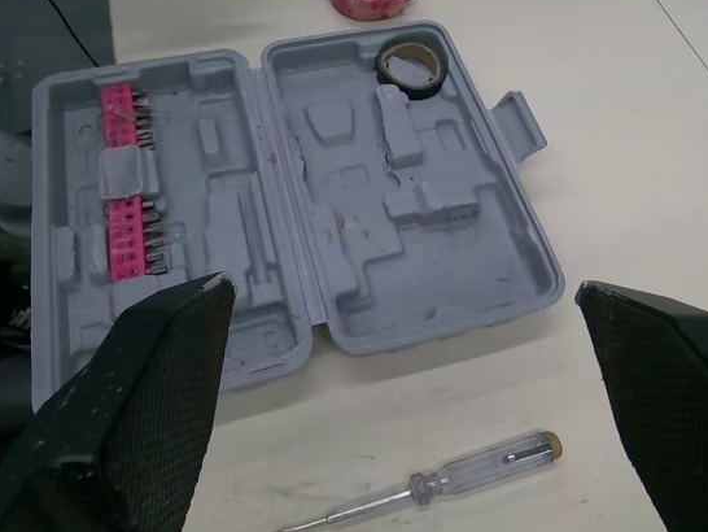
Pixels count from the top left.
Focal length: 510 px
How much distance separates the camera from the tape roll (centimetres)? Just the number.
32.1

How wide do my fingers need to spread to hold the tape roll (centimetres)? Just the number.
4.4

